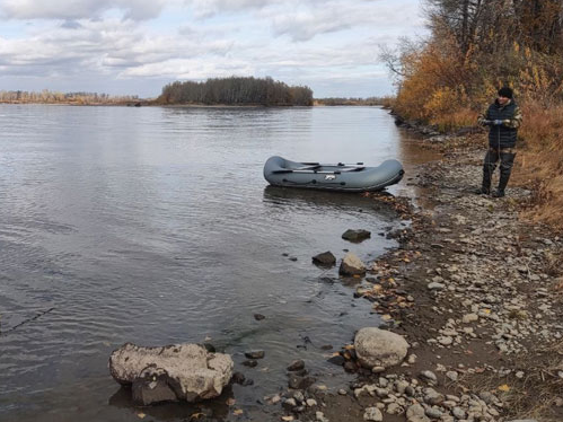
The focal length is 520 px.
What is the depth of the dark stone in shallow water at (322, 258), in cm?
835.9
